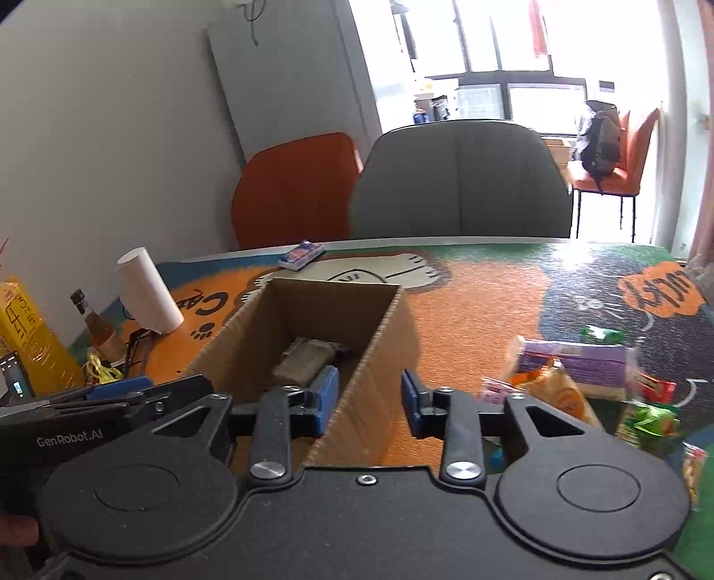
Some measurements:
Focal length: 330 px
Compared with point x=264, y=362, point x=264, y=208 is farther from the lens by 64 cm.
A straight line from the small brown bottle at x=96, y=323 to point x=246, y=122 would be 87 cm long.
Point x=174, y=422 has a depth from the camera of 7 cm.
